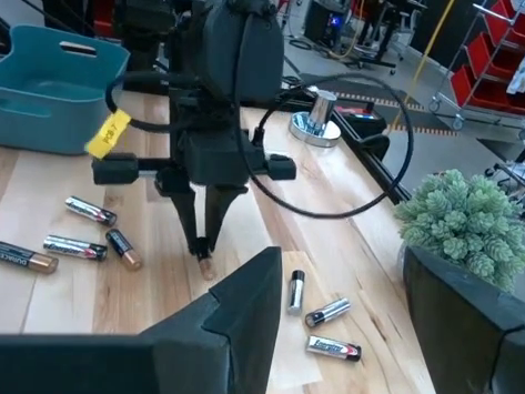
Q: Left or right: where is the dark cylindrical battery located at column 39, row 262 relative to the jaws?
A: left
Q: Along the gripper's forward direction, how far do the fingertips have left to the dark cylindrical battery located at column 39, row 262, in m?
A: The dark cylindrical battery located at column 39, row 262 is 0.162m ahead.
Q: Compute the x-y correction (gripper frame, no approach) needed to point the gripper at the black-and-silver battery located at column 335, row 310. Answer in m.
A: It's 0.016m to the right and 0.168m down in the gripper's frame.
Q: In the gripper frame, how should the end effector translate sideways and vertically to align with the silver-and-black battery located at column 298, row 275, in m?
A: Aligning the claw with the silver-and-black battery located at column 298, row 275 in the tool frame takes 0.021m to the left and 0.147m down.
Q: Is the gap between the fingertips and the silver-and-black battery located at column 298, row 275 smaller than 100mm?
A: no
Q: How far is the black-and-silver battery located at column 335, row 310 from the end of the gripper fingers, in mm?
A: It's 259mm.
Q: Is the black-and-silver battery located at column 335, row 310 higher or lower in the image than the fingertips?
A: The black-and-silver battery located at column 335, row 310 is lower in the image.
